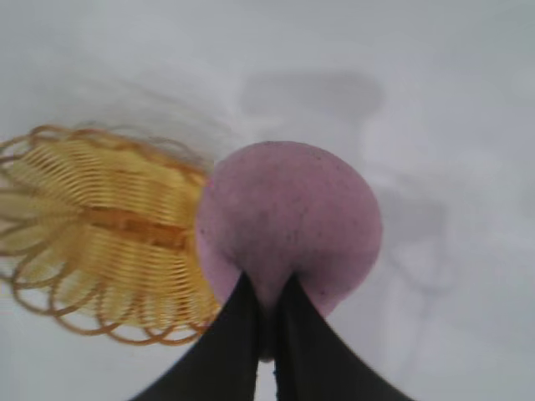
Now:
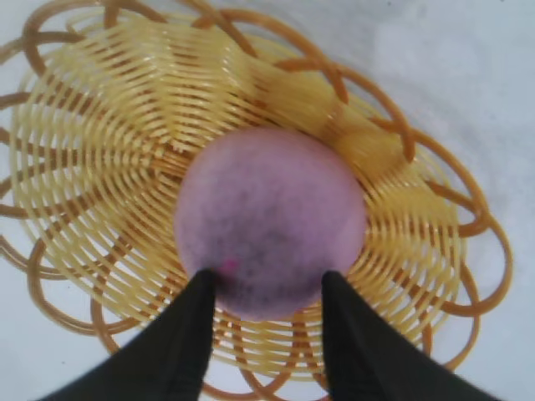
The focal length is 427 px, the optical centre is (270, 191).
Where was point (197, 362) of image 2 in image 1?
on the gripper
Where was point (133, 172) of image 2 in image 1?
[69, 224]
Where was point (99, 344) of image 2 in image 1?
[79, 357]
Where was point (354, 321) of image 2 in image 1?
on the gripper
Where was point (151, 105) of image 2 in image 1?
[71, 184]
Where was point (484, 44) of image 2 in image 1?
[248, 113]
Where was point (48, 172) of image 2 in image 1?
[20, 231]
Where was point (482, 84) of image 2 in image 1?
[256, 134]
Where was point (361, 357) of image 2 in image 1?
on the gripper
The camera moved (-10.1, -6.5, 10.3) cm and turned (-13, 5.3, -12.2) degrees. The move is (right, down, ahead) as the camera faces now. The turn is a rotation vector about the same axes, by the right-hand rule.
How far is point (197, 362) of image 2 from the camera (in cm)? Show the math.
Match in image 1: it moves with the camera, so can't triangulate
Depth by eye ≈ 9.8 cm
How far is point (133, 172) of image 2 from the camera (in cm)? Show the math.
Match in image 1: (69, 224)
Lens distortion: small
Without the rotation = (69, 224) rotated by (13, -5.3, 12.2) degrees = (22, 75)
Shift in x = 22 - 133 = -111 px
Pixels from centre = 22 - 270 = -248 px
Depth = (focal length * move right - pixels from centre * move ahead) / shift = (427 * (-10.1) - (-248) * 10.3) / (-111) = (-4312.7 - (-2554.4)) / (-111) = -1758.3 / (-111) = 15.8 cm
